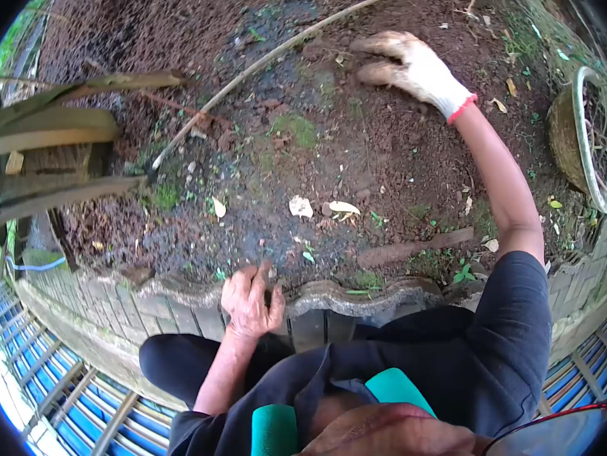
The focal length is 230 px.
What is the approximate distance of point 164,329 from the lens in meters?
0.734

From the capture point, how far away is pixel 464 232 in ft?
1.227

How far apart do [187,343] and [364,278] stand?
36.1 centimetres

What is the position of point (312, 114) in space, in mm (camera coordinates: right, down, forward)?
(13, -176, 330)

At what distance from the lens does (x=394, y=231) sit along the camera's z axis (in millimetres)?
371

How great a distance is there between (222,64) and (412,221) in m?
0.425

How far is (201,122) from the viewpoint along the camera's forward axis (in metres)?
0.333

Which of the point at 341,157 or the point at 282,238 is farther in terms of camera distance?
the point at 282,238

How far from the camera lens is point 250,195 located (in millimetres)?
386

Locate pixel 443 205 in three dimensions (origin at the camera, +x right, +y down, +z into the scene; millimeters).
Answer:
(246, -39, 357)

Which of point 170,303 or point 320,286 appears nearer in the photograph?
point 320,286

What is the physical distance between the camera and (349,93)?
31.1 centimetres

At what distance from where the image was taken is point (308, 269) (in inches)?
16.20

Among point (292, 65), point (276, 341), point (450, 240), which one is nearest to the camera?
point (292, 65)

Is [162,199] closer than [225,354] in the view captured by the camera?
No

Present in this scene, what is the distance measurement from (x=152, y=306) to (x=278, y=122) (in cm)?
80.5

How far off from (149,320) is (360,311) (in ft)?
2.805

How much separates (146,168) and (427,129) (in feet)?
1.559

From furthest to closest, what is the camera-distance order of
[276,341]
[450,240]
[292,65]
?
1. [276,341]
2. [450,240]
3. [292,65]

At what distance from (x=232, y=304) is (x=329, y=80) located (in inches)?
14.49

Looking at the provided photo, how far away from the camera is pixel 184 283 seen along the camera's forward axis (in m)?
0.400

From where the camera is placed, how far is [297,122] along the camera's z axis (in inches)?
13.11

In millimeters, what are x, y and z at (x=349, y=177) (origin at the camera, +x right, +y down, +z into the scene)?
(72, -79, 360)
